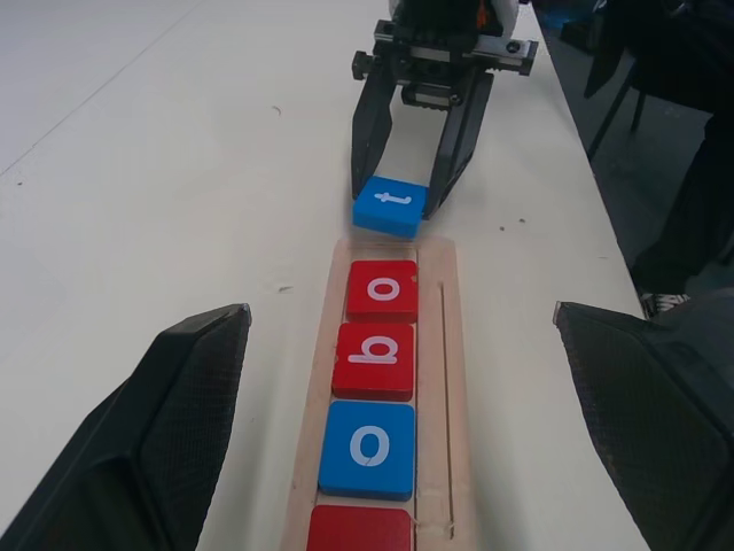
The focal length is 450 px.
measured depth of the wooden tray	18.6 centimetres
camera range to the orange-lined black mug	Not found
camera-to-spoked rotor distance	Not in the image
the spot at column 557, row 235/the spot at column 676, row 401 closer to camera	The spot at column 676, row 401
